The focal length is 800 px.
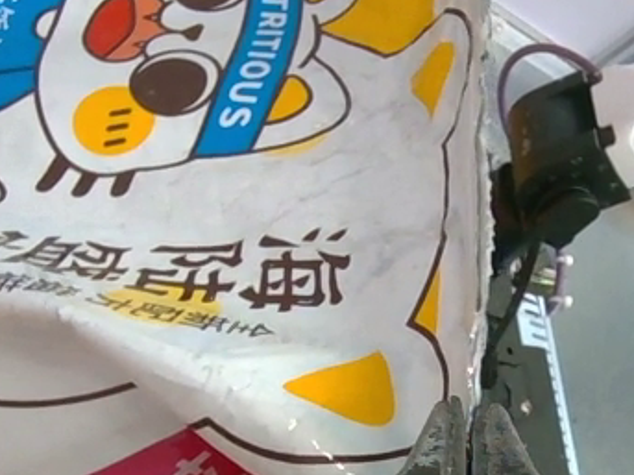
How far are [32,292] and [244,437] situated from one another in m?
0.059

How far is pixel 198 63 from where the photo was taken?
10.05 inches

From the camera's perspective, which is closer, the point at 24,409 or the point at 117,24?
the point at 24,409

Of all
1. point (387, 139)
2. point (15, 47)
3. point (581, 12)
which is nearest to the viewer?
point (387, 139)

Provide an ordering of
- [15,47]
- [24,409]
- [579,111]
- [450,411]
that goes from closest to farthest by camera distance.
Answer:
[450,411]
[24,409]
[15,47]
[579,111]

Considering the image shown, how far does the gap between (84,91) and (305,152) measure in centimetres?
7.1

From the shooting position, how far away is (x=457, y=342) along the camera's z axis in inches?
6.45

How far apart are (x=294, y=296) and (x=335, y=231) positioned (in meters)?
0.023

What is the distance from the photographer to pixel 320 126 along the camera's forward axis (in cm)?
23.2

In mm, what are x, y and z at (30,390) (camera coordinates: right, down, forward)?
(-65, 36, 197)

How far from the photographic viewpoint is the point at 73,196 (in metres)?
0.235

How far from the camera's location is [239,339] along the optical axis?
0.561 ft

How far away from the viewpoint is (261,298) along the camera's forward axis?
0.192 m

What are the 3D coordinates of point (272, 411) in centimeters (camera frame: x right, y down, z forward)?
(-0.8, 3.3, 15.3)

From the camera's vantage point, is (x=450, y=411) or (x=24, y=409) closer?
(x=450, y=411)

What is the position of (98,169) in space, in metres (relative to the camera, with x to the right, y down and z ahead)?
(-0.058, -0.018, 0.237)

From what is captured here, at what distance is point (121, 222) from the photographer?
226 mm

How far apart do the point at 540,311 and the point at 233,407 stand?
0.499 m

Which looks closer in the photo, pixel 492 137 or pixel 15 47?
pixel 15 47

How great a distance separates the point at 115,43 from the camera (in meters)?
0.265

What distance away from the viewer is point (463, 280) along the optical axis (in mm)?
171

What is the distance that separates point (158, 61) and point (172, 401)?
0.127m
